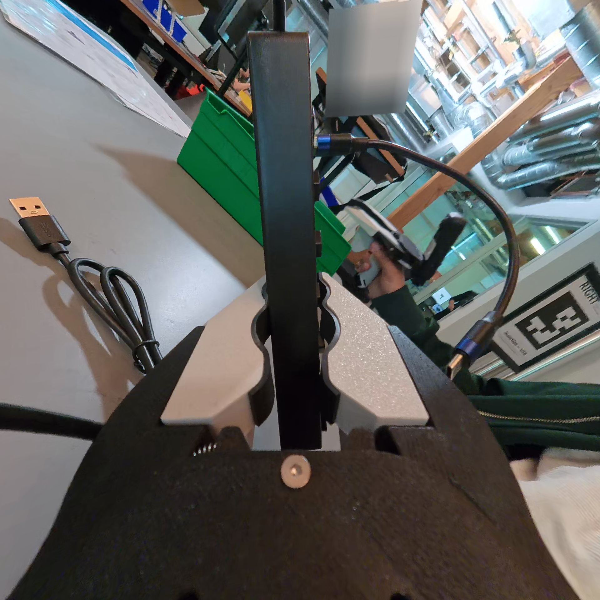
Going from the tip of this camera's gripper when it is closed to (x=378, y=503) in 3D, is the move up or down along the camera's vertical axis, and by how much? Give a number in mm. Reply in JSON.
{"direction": "down", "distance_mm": 52}

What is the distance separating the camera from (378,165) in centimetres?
175.9

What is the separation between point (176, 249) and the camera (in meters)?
0.233

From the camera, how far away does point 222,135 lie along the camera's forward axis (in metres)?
0.336

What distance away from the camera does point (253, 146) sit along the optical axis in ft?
1.099

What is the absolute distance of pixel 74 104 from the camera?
0.265 m

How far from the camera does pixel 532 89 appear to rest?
2.193 meters

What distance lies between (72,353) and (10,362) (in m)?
0.020

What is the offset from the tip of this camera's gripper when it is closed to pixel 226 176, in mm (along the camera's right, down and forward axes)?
(-105, -162, 208)

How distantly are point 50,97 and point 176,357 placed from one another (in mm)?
333

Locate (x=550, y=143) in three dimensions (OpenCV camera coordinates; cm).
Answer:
(225.2, -140.2, 226.0)

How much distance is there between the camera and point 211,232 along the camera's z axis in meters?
0.306

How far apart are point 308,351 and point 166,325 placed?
0.379 feet

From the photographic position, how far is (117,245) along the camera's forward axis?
0.185m

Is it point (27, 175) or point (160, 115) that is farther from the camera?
point (160, 115)

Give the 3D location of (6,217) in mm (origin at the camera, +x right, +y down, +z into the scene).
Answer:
(-162, -46, 139)

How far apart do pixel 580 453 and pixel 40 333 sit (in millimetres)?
473

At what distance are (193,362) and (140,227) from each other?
191 millimetres

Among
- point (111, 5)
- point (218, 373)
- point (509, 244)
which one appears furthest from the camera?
point (111, 5)

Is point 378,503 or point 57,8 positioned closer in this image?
point 378,503

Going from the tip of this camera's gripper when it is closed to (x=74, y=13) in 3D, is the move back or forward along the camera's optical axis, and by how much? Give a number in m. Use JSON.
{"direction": "forward", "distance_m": 0.309}

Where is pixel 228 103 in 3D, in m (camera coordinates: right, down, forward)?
(-0.929, -2.544, 3.261)

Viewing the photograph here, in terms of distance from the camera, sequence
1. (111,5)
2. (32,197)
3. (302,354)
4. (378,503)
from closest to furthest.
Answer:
1. (378,503)
2. (302,354)
3. (32,197)
4. (111,5)

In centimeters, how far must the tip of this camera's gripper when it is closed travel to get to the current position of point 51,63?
39.9

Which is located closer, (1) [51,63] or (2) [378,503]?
(2) [378,503]

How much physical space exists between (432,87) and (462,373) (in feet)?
18.295

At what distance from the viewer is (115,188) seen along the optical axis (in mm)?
224
